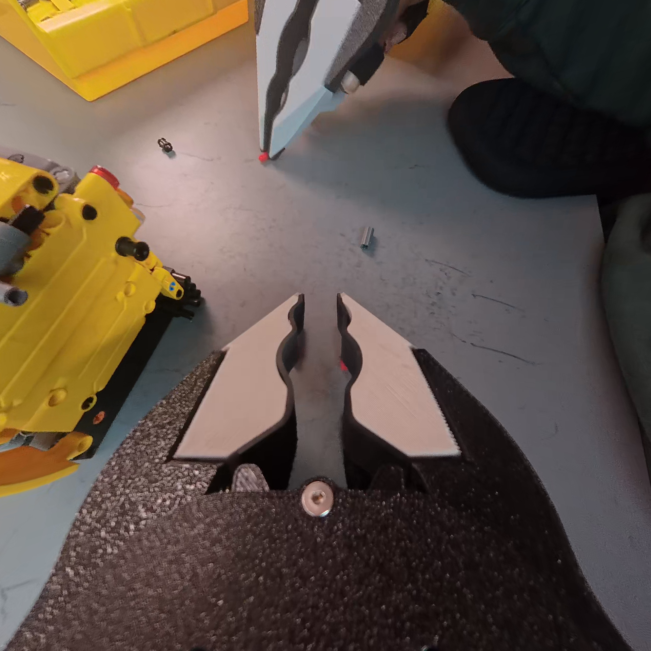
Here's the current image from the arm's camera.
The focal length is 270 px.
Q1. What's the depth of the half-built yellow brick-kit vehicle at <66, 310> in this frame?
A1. 88 mm or so.

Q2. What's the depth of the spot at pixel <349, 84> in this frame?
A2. 186 mm or so.

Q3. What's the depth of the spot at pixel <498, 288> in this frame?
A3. 196 mm or so.

